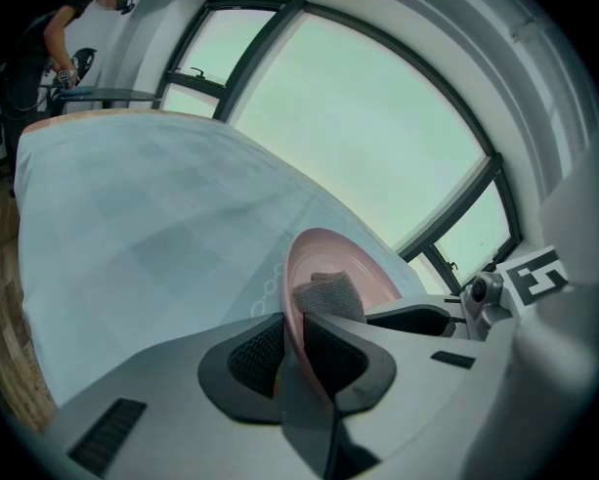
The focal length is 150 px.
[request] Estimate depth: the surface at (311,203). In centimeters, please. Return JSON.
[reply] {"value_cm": 37.7}
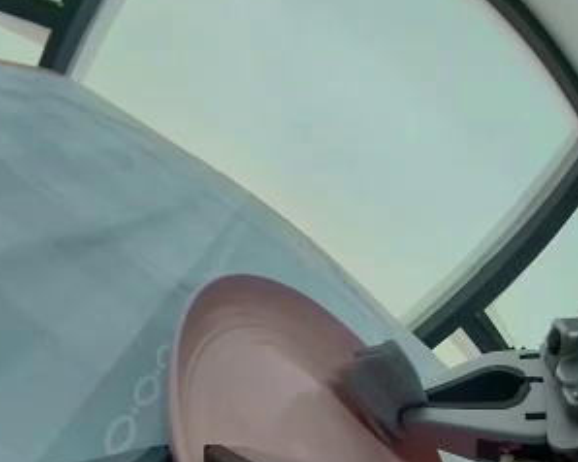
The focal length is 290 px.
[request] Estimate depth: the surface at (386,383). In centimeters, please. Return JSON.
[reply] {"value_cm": 20.1}
